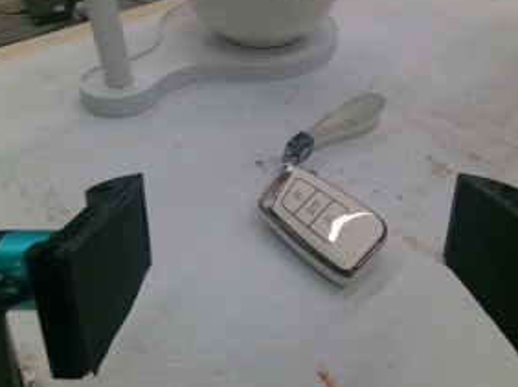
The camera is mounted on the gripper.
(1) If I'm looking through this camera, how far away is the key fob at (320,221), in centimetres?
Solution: It's about 20 cm away.
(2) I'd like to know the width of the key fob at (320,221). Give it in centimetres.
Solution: roughly 4 cm
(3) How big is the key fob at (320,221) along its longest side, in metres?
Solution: 0.06 m.
